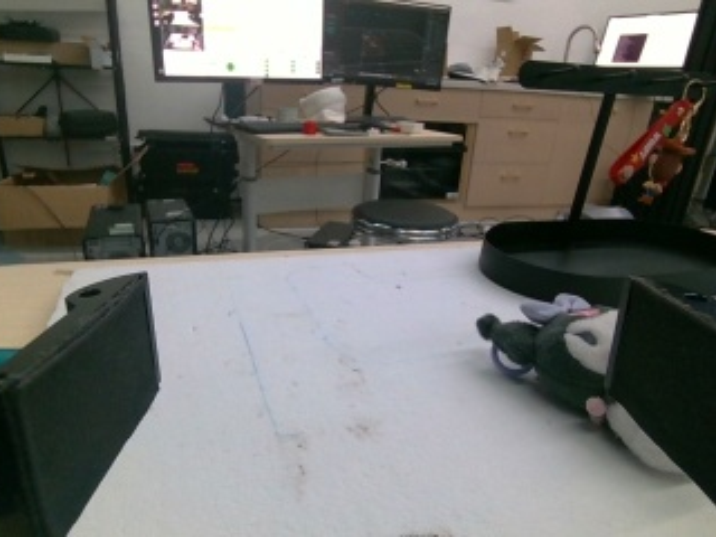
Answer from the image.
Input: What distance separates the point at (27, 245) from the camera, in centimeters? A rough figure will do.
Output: 220 cm
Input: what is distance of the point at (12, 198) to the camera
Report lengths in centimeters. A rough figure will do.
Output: 209 cm
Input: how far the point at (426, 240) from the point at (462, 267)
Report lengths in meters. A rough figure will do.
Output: 0.84 m
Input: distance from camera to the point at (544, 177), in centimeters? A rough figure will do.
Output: 318 cm
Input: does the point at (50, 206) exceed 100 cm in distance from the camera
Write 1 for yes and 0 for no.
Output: 1
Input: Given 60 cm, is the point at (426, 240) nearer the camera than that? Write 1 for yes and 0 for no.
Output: 0
